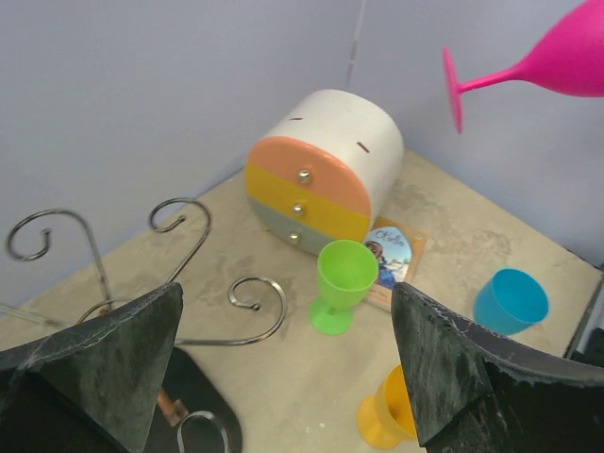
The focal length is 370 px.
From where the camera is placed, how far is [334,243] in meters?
0.530

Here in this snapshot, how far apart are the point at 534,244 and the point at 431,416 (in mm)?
819

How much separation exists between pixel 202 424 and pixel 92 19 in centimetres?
54.3

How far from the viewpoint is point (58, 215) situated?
1.845ft

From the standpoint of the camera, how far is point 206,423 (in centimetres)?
50.0

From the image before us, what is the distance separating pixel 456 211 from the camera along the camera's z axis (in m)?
0.819

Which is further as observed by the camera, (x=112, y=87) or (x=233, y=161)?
(x=233, y=161)

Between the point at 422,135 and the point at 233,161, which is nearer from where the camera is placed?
the point at 233,161

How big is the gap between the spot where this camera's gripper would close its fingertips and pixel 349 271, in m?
0.426

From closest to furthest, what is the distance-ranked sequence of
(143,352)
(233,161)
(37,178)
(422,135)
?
1. (143,352)
2. (37,178)
3. (233,161)
4. (422,135)

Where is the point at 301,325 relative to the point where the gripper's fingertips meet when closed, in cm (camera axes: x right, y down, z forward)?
(-0.1, 13.6, 47.3)

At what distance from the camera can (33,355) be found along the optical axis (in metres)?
0.076

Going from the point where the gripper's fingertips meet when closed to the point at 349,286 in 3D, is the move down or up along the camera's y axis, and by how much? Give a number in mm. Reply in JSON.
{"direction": "down", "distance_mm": 64}

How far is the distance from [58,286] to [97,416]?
650 millimetres

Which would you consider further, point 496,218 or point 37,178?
point 496,218

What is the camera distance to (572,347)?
25.38 inches

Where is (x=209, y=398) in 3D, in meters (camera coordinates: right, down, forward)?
(-0.139, 0.241, 0.520)

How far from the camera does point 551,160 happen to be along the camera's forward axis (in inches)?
29.45

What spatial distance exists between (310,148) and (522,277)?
0.360m

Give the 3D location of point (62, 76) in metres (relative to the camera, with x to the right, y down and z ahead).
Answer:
(-0.310, -0.194, 0.460)

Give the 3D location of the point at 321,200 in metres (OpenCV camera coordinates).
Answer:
(0.023, -0.045, 0.570)

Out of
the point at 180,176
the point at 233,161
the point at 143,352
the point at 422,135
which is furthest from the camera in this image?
the point at 422,135

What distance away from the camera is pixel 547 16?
24.84 inches

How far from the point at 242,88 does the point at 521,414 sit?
28.98 inches

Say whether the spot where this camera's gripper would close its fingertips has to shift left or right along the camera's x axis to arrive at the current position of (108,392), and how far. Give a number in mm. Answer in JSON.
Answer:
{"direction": "left", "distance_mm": 42}

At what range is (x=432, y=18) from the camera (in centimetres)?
75.9

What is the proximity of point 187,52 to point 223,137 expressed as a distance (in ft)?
0.641
